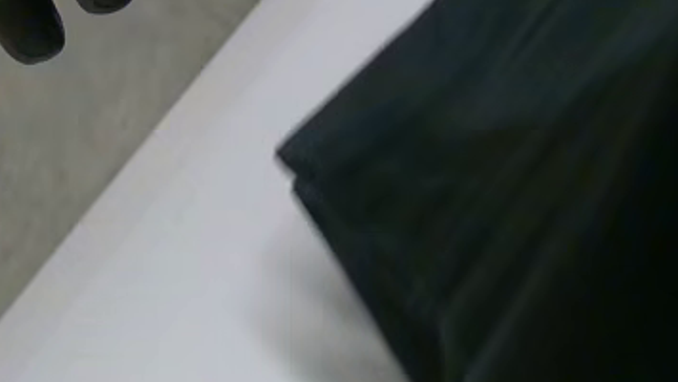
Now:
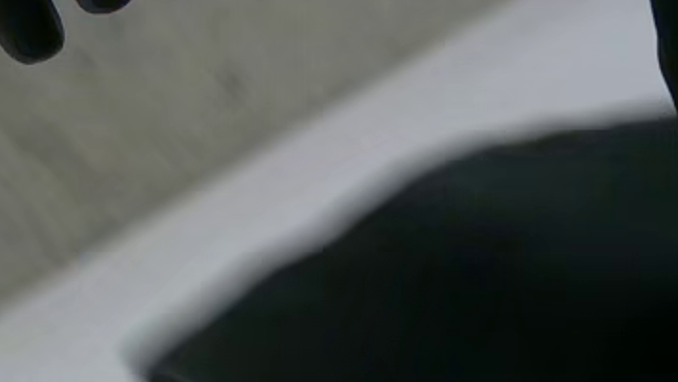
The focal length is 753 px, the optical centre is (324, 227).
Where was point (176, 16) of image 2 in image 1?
out of view
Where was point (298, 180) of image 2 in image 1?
out of view
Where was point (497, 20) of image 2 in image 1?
out of view
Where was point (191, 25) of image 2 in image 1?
out of view
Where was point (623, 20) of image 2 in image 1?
out of view
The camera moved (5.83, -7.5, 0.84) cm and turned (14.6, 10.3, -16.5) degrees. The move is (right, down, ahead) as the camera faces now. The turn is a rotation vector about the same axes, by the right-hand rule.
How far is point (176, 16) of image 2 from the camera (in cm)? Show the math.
Same point in image 1: out of view, so can't triangulate
Estimated depth ≈ 67.7 cm
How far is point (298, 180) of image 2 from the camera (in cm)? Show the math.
Same point in image 1: out of view, so can't triangulate
Estimated depth ≈ 62.5 cm
